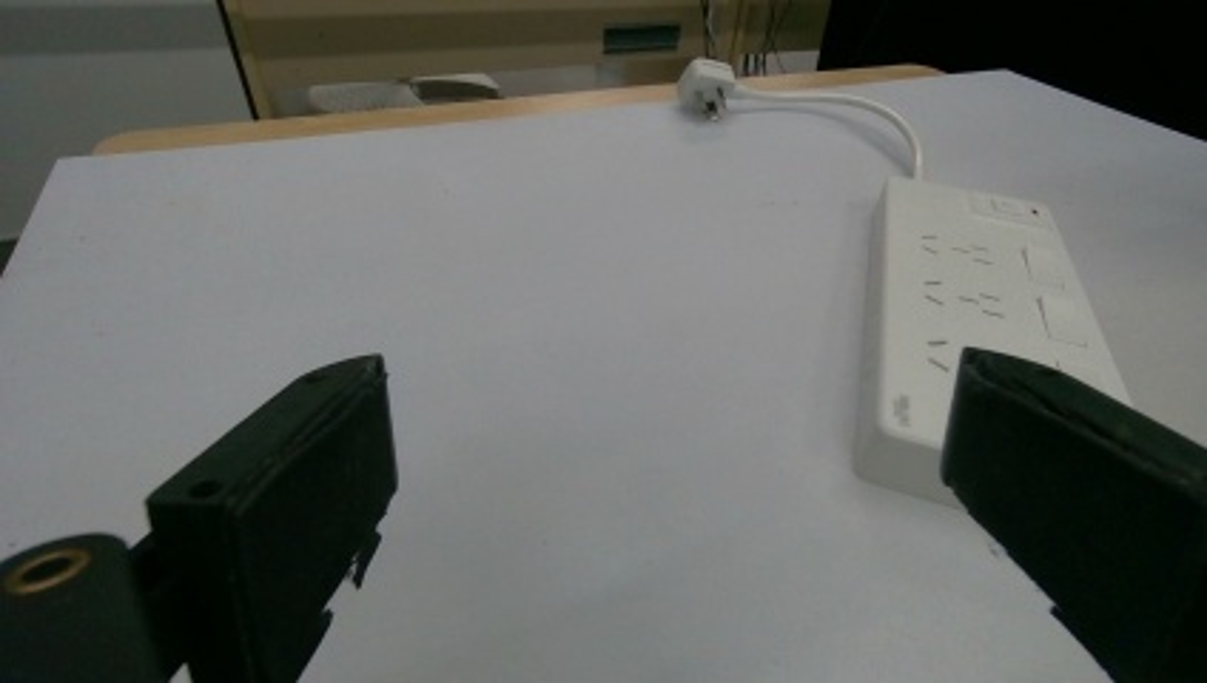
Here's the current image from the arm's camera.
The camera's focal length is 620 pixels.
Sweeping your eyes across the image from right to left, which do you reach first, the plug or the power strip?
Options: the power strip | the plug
the power strip
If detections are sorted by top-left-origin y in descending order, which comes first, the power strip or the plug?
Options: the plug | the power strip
the power strip
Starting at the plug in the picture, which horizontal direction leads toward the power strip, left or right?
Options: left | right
right
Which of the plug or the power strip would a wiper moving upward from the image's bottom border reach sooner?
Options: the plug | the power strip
the power strip
